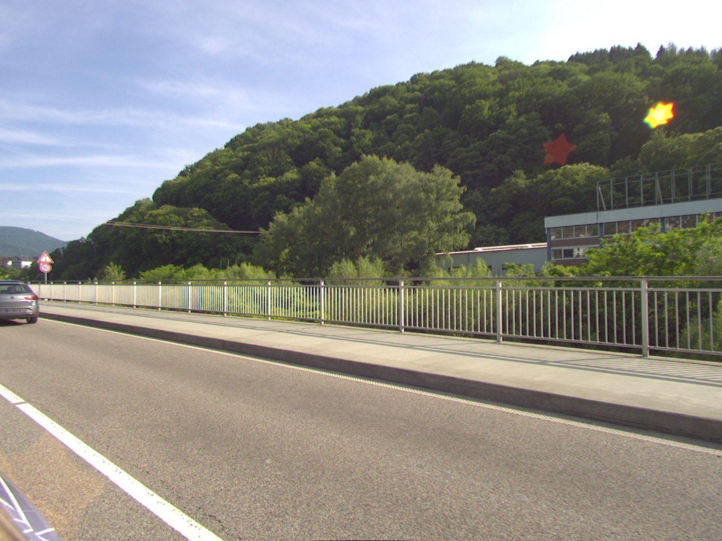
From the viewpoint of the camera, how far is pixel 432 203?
78133 millimetres

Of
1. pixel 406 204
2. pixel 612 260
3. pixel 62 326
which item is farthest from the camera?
pixel 406 204

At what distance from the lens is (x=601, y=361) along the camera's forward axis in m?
28.1

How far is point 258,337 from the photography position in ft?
32.0

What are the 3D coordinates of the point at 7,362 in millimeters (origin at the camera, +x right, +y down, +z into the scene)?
(-6384, 1622, 8212)

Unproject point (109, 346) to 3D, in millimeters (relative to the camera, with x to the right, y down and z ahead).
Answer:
(-5617, 1653, 10161)

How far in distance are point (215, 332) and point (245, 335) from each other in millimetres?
1414

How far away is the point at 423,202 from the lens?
78.4 metres

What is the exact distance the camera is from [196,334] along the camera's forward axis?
34.8ft

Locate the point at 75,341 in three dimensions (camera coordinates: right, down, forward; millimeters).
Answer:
(-7071, 1698, 11244)

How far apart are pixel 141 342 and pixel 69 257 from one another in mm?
23543

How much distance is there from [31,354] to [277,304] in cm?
583

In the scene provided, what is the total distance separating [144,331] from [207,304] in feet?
11.7

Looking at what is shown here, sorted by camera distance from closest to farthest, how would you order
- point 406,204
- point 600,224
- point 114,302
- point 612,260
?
point 114,302 < point 612,260 < point 600,224 < point 406,204

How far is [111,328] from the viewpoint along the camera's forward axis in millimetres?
13300

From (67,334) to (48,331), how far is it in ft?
4.16

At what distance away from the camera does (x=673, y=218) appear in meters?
47.0

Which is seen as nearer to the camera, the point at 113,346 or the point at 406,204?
the point at 113,346

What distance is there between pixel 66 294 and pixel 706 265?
3600 cm

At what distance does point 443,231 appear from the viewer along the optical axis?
255 ft

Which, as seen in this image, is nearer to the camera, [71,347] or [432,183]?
[71,347]

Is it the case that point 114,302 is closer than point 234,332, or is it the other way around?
point 234,332

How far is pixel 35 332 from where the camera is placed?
13.4 meters
